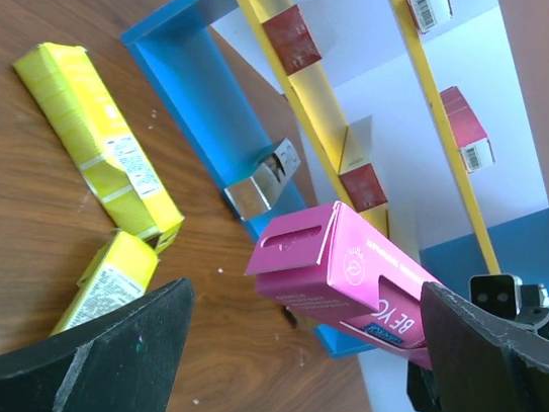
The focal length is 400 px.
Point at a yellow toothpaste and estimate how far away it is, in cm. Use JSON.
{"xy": [59, 74], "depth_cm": 28.2}
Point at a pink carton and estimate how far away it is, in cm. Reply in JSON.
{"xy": [322, 261], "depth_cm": 14.2}
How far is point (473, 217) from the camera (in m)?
0.467
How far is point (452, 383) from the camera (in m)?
0.115
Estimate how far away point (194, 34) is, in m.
0.531
